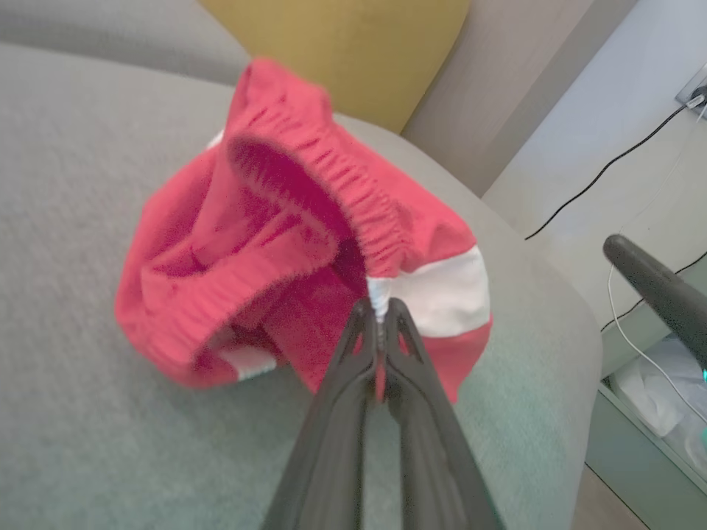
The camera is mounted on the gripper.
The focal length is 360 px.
> Compare the depth of point <241, 506> and point <61, 65>; which is closer to the camera?
Point <241, 506>
> Compare the depth of point <343, 86> and point <249, 472>; which is closer to the camera?
Point <249, 472>
> Compare the depth of point <520, 51> and point <53, 62>; which is closer to the camera?
Point <53, 62>
> depth of point <435, 79>
804 mm
> How far do you reckon point <53, 62> is from point <343, 86>?
483 mm
> Taking depth into account, what's the distance between point <435, 79> and point <520, 51>?
180 mm
> Give an estimate of the distance between point <61, 65> and point <241, 506>.
319 mm
